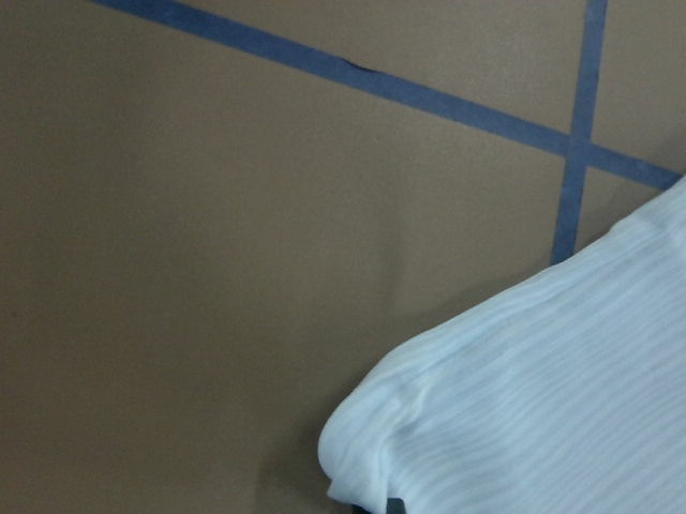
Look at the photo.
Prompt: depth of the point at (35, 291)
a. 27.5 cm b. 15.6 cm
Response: b

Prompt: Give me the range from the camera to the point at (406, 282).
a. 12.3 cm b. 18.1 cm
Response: b

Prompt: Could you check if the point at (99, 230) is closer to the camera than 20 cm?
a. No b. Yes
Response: b

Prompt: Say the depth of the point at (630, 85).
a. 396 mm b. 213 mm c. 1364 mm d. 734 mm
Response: b

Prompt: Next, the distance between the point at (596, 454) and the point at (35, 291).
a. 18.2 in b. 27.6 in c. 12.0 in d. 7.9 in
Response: d

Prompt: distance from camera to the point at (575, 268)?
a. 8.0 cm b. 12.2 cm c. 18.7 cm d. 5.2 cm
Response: c

